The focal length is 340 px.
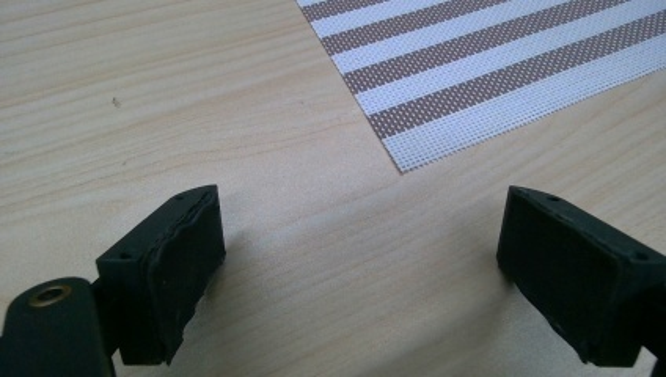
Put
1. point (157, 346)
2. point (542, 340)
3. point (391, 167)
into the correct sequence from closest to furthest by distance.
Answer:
point (157, 346), point (542, 340), point (391, 167)

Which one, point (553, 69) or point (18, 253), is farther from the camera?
point (553, 69)

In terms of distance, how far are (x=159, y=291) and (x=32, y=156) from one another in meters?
0.10

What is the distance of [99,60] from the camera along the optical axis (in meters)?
0.14

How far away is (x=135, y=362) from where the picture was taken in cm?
6.4

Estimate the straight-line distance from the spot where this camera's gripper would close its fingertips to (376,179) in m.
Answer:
0.01

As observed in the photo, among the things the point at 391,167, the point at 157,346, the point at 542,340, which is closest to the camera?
the point at 157,346

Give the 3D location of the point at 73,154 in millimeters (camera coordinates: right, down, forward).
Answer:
(-91, -12, 119)

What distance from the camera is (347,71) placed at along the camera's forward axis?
0.14 m

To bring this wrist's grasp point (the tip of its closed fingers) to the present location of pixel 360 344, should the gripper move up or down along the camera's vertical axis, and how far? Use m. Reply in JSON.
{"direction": "down", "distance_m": 0.035}

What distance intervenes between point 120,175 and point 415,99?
0.357 feet

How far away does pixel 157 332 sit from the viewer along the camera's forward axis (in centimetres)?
6.2

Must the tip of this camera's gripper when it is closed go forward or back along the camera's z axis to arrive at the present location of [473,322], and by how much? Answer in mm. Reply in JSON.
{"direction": "back", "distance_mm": 19}

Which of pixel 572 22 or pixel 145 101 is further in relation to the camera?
pixel 572 22

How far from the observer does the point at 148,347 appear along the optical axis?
0.06 m

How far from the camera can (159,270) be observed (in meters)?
0.06

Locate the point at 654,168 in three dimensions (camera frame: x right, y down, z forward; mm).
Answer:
(111, -7, 118)

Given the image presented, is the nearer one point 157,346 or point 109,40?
point 157,346

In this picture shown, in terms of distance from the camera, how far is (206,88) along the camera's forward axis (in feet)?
0.43

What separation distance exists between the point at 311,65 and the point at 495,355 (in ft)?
0.39

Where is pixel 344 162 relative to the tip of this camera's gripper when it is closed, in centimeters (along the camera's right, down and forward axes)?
(-0.6, -1.6, 0.4)

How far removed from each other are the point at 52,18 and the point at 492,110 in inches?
7.58

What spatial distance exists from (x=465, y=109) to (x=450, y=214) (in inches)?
1.74

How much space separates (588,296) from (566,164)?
0.07 meters

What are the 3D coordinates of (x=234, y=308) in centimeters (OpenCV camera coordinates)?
(-2.8, 3.4, 9.6)

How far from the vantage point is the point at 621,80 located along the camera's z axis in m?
0.14

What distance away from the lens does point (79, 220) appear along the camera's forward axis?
10.8cm
